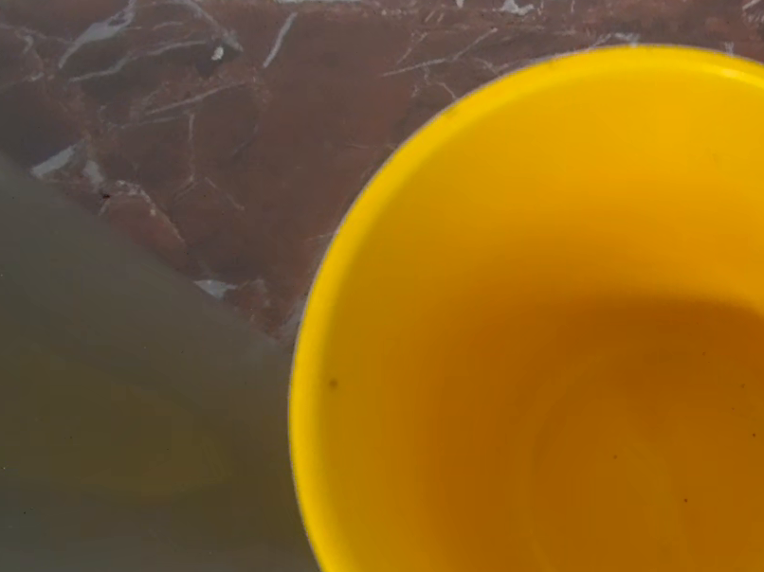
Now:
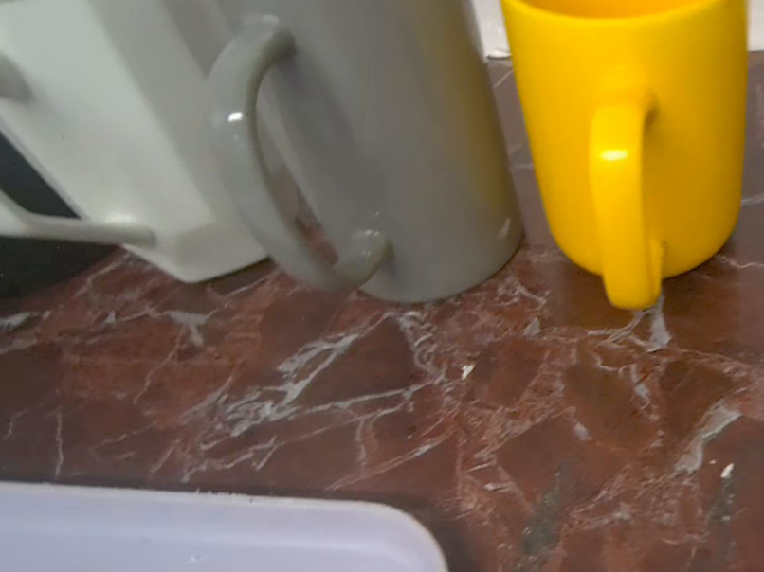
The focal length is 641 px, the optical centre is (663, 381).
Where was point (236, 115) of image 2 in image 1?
out of view
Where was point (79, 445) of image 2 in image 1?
out of view
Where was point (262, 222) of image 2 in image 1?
out of view
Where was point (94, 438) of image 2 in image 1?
out of view
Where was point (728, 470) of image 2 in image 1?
out of view
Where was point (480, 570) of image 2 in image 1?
out of view
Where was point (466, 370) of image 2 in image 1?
out of view
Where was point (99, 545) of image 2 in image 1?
out of view
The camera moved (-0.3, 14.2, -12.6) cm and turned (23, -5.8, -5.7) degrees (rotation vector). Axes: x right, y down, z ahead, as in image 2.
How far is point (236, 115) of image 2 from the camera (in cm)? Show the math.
Same point in image 1: out of view, so can't triangulate
Depth by eye ≈ 16.8 cm
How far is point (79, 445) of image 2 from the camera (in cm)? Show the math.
Same point in image 1: out of view, so can't triangulate
Depth by eye ≈ 22.4 cm
